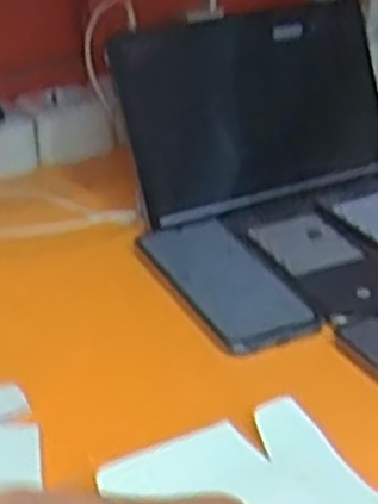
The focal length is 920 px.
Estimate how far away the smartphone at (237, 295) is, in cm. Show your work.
Edge pixels: (137, 241), (316, 326)
Physical size parallel to the image plane ≈ 14.8 cm
Size in pixels = √((316 − 137)² + (326 − 241)²) = 198 px
Distance from the camera = focal length × physical size ÷ size in pixels = 920 × 14.8 ÷ 198 = 68.8 cm
